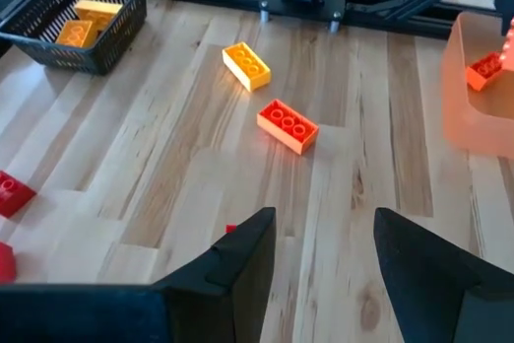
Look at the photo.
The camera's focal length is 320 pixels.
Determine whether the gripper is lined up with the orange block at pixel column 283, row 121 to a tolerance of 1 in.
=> no
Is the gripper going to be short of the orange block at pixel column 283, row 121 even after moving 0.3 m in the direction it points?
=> no
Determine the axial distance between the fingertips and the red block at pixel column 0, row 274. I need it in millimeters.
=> 114
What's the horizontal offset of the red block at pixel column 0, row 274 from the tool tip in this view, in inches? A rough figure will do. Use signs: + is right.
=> -10
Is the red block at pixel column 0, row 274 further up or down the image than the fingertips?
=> down
